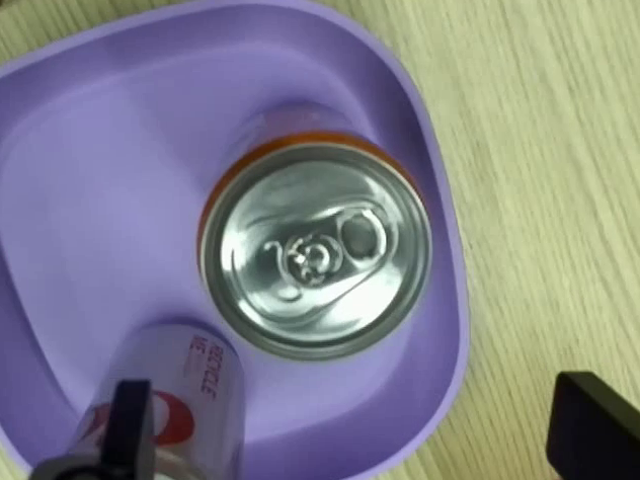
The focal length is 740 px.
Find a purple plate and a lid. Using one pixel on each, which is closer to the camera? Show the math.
Purple plate: at (78, 144), depth: about 27.3 cm
Lid: at (316, 232), depth: about 17.2 cm
Compare the depths: 17.2 < 27.3
Answer: lid
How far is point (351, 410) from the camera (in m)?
0.302
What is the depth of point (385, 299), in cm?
17.5
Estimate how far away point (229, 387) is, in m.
0.263
